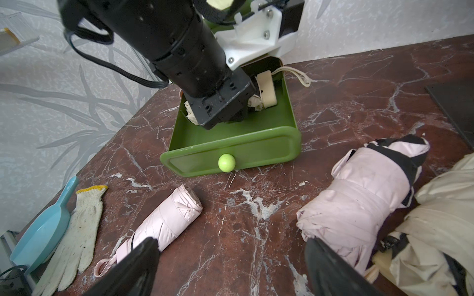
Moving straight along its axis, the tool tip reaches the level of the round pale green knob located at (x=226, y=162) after 6 inches.
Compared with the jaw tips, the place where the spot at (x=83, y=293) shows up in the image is lower.
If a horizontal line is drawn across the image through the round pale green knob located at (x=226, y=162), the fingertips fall below it.
